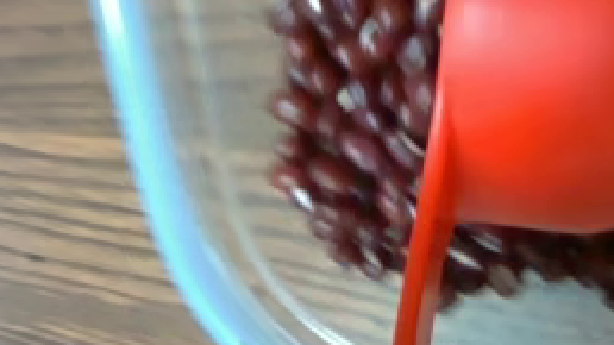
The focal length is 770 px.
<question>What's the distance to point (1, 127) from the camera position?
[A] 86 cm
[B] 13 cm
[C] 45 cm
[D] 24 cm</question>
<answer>[D] 24 cm</answer>
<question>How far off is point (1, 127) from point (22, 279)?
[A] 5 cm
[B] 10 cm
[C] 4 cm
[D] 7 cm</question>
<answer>[A] 5 cm</answer>
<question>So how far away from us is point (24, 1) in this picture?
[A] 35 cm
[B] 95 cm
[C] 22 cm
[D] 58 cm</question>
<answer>[C] 22 cm</answer>
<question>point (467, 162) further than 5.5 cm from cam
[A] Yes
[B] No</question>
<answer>[A] Yes</answer>
